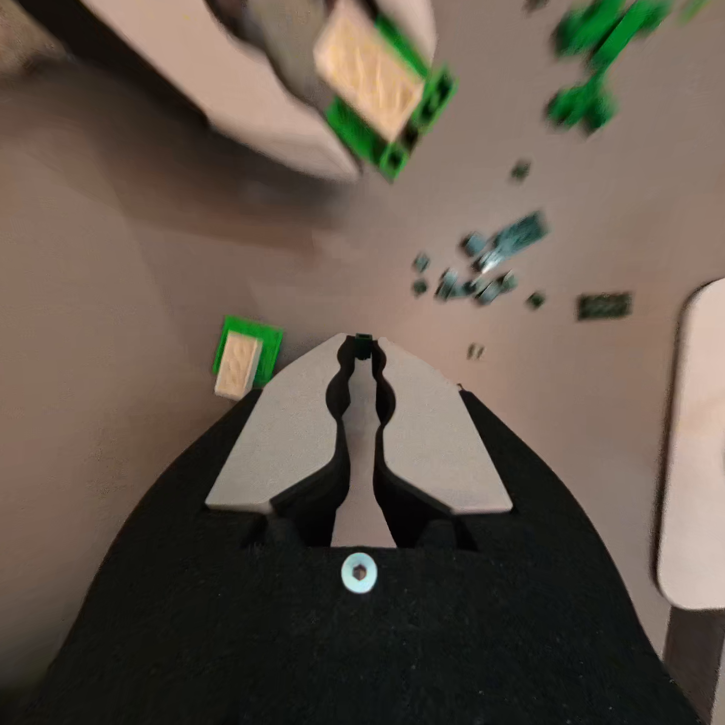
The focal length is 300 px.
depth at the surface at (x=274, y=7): 16 centimetres.
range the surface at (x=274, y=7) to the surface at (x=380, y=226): 13 centimetres.
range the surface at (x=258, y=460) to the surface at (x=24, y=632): 24 centimetres.
